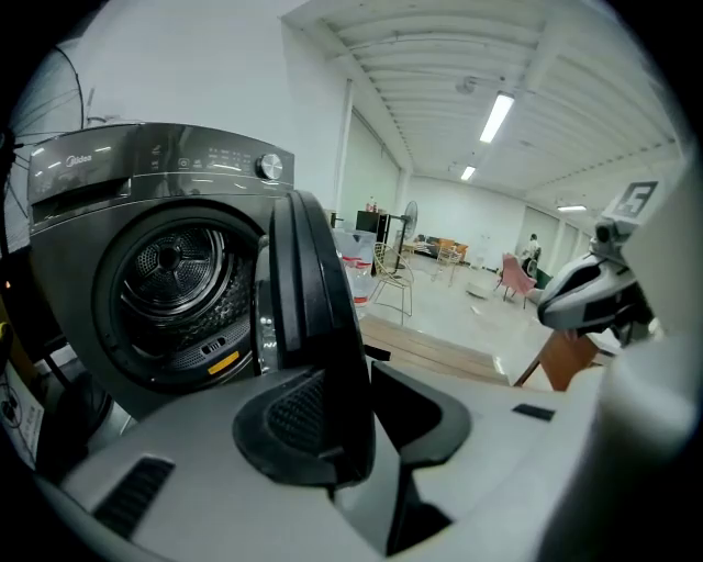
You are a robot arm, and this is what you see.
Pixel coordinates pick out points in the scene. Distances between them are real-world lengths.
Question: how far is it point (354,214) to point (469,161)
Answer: 3.57 m

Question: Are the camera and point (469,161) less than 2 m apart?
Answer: no

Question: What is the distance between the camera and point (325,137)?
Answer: 1.41 m

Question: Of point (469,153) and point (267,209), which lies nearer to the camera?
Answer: point (267,209)

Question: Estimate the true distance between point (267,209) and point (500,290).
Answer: 4.89 m

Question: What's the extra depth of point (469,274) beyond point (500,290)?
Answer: 0.77 m

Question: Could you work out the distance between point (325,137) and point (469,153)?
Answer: 3.58 m

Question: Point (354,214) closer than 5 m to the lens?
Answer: yes

